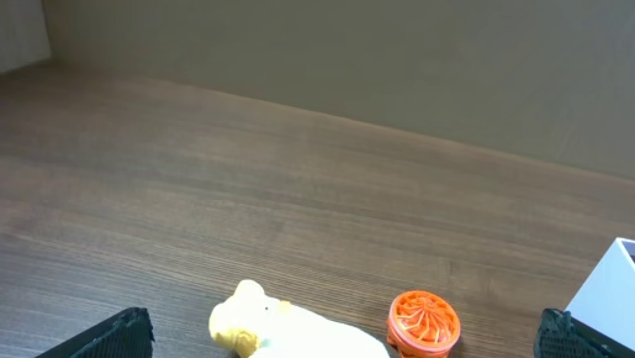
Which one is more distant from the lens: point x=442, y=211 or point x=62, y=73? Answer in a sentence.
In terms of distance to the camera, between point x=442, y=211 and point x=62, y=73 the larger belongs to point x=62, y=73.
Which one is more distant from the lens: point x=479, y=321 or point x=376, y=214? Answer in a sentence.
In terms of distance to the camera, between point x=479, y=321 and point x=376, y=214 the larger belongs to point x=376, y=214.
Which one is more distant from the lens: point x=301, y=49 or point x=295, y=215? Answer in a sentence.
In terms of distance to the camera, between point x=301, y=49 and point x=295, y=215 the larger belongs to point x=301, y=49.
How far is point x=479, y=321 located from point x=376, y=214? Answer in a sentence.
Between point x=479, y=321 and point x=376, y=214, the distance is 0.151 m.
What's the distance from my viewpoint to point x=143, y=137? Answer in a sentence.
From the lens, point x=143, y=137 is about 0.500 m away.
Find the distance between point x=301, y=49 and point x=442, y=211. Answer in a sentence.
The distance of point x=301, y=49 from point x=442, y=211 is about 0.313 m.
Can you estimate how far point x=295, y=215 is from point x=143, y=137? Answer in a sentence.
Going straight from point x=143, y=137 to point x=295, y=215 covers 0.226 m.
